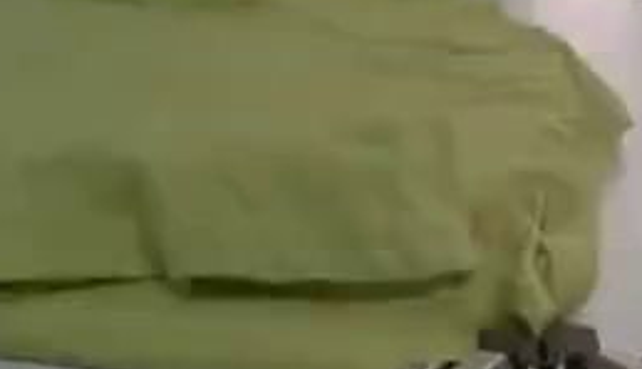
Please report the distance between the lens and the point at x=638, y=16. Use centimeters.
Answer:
about 46.7 cm
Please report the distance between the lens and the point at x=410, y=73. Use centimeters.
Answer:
about 39.7 cm
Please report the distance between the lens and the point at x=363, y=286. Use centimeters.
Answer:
about 25.8 cm
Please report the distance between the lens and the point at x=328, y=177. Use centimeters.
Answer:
about 28.9 cm
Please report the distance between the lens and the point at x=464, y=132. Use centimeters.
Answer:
about 33.6 cm
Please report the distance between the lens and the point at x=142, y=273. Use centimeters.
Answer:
about 27.0 cm
